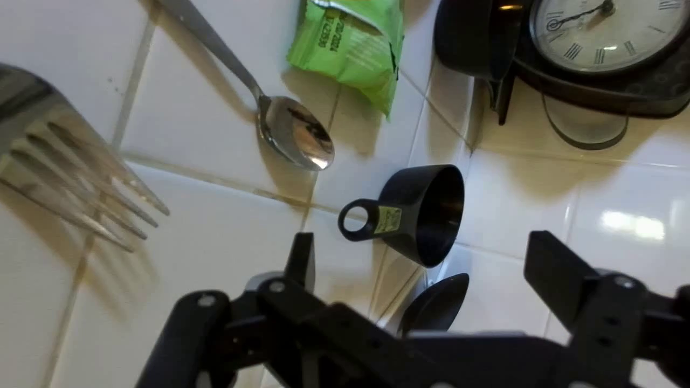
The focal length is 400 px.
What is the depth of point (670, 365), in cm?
11.3
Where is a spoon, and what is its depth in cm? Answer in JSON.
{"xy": [293, 132], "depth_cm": 19.2}
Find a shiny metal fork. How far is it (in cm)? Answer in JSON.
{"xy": [61, 165], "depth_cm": 12.2}
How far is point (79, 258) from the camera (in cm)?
13.6
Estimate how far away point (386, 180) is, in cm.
30.0
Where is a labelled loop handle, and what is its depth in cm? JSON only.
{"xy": [384, 214], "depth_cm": 23.1}
